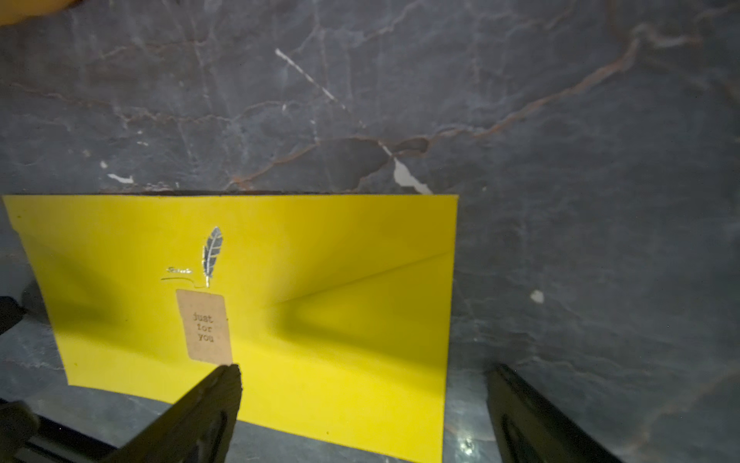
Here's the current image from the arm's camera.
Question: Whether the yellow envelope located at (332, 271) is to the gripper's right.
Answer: nope

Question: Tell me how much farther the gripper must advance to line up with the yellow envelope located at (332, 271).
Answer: 2.0 cm

